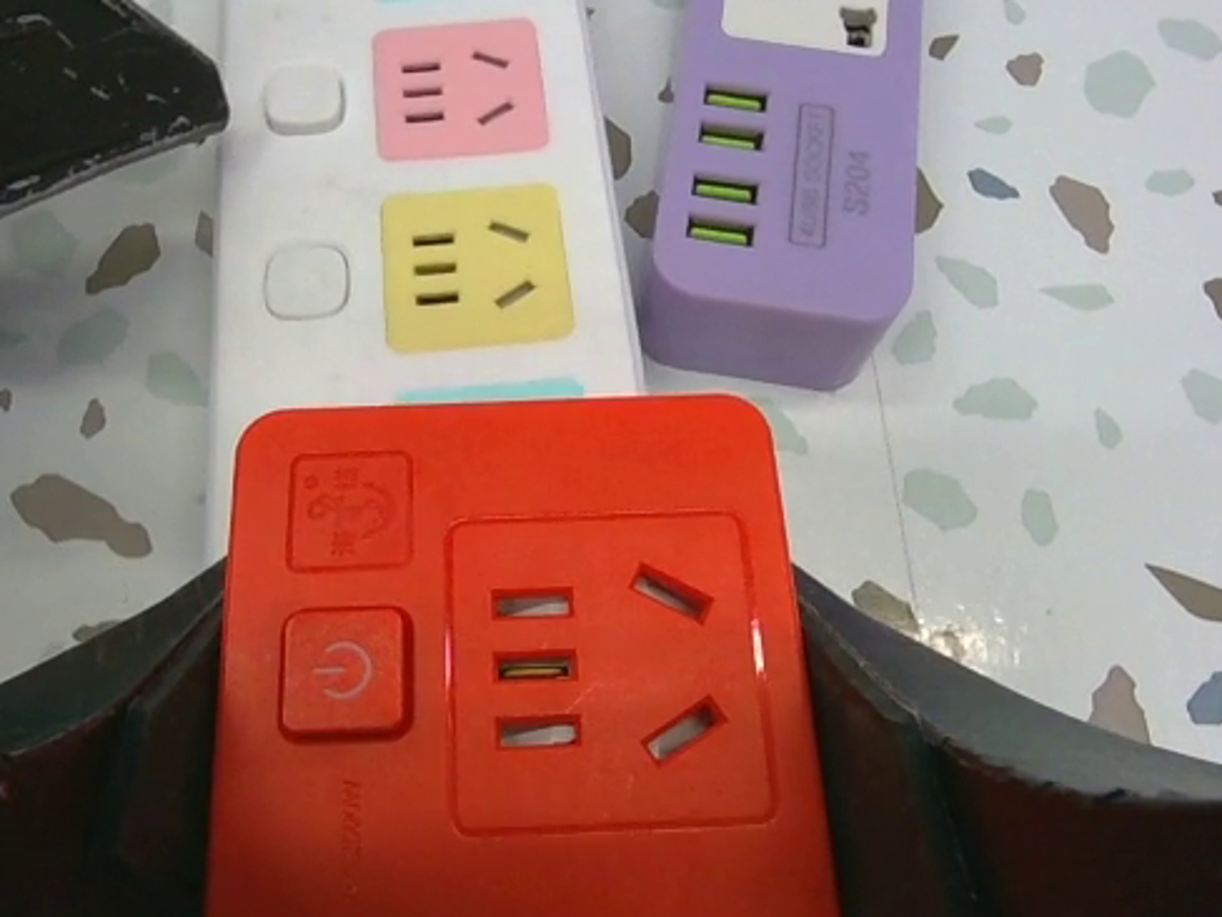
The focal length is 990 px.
Which of the purple power strip seen at (805,151) or the yellow socket seen at (467,264) would come nearer the other if slid leftward in the camera's view?
=> the purple power strip
To slide the red plug seen at (504,577) away from the purple power strip seen at (805,151), which way should I push it, left or right, from the camera's view?
=> left
Is it true that the red plug seen at (504,577) is closer to the camera than the purple power strip seen at (805,151)?
=> yes
In a depth image where larger numbers mean farther from the camera, which would have the smaller value, the purple power strip seen at (805,151) or the red plug seen at (504,577)?
=> the red plug
